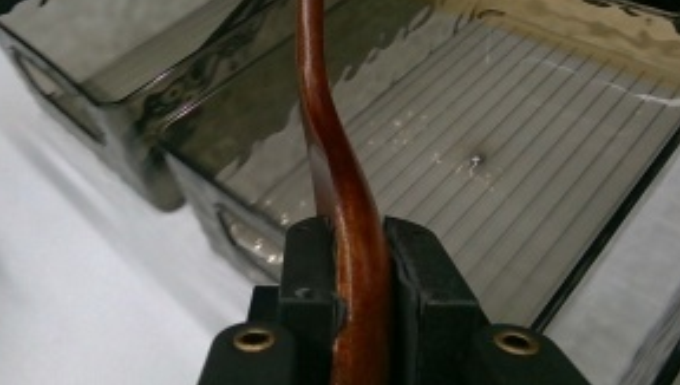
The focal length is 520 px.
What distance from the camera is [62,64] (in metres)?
0.339

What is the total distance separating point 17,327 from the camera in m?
0.233

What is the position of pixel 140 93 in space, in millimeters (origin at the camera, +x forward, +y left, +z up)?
(216, 85, 42)

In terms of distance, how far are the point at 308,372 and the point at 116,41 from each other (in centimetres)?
35.3

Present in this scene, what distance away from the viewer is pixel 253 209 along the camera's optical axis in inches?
6.72

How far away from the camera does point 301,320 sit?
7.2 centimetres

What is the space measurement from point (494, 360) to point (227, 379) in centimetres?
3.4

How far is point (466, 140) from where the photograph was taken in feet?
0.946

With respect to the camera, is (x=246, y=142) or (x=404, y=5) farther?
(x=404, y=5)

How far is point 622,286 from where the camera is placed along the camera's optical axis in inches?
8.91

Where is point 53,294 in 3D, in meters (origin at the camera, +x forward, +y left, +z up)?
(0.244, 0.144, -0.051)

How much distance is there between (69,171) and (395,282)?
0.905 ft

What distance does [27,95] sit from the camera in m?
0.350

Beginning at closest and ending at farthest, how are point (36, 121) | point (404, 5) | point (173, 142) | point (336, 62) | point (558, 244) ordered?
point (173, 142) < point (558, 244) < point (336, 62) < point (404, 5) < point (36, 121)

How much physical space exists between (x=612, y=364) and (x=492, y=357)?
0.558 feet

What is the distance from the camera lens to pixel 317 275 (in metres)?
0.080

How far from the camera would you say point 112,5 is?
34.7cm

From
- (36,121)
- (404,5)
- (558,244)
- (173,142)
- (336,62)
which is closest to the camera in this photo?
(173,142)

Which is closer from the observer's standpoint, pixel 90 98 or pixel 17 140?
pixel 90 98

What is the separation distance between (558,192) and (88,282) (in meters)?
0.238

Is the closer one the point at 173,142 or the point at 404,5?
the point at 173,142

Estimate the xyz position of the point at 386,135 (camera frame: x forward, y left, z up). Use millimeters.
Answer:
(295, -25, 32)

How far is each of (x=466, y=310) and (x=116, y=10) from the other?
0.359m
